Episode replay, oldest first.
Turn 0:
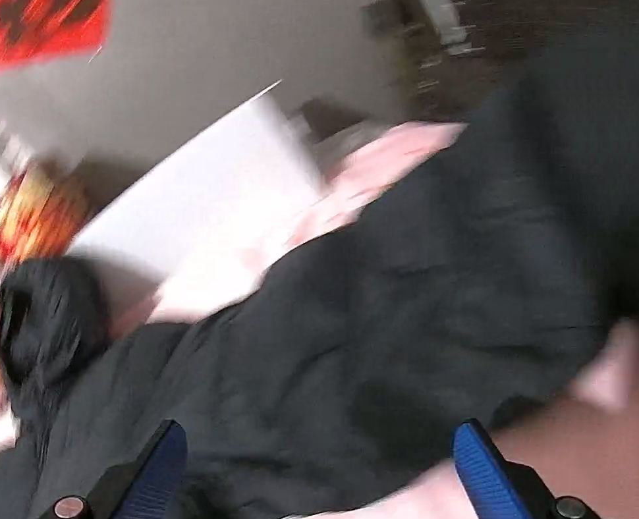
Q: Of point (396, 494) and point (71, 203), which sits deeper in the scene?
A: point (71, 203)
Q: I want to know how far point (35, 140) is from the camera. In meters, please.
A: ~0.623 m
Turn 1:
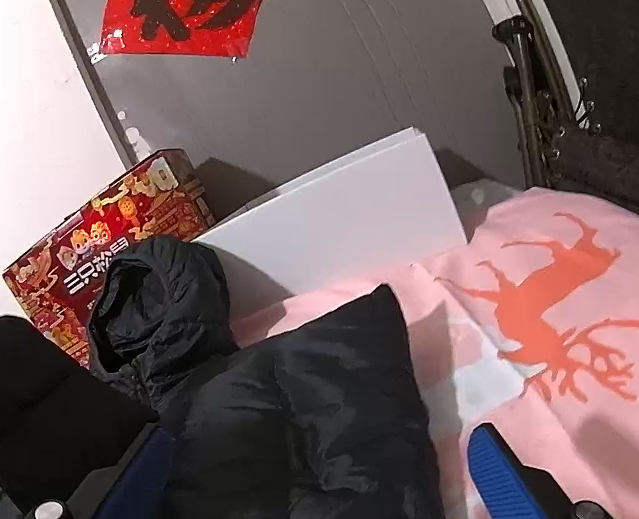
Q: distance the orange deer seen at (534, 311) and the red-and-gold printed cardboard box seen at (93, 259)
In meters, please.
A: ~0.617 m
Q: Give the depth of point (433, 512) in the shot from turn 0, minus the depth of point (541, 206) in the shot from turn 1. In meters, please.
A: -0.294 m
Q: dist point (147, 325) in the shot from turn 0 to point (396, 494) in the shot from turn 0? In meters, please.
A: ~0.255 m
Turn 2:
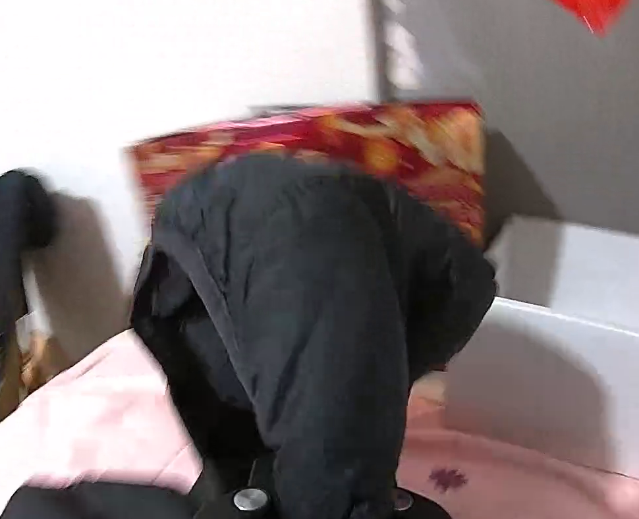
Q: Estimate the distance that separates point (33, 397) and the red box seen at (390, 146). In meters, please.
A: ~0.518 m
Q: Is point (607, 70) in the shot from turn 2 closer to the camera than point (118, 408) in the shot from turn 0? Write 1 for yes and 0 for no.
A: 0
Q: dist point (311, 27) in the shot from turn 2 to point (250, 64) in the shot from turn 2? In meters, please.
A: ~0.111 m
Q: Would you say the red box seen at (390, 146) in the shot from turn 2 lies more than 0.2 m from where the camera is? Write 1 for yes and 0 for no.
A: 1
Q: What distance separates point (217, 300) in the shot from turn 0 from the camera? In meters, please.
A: ~0.375 m
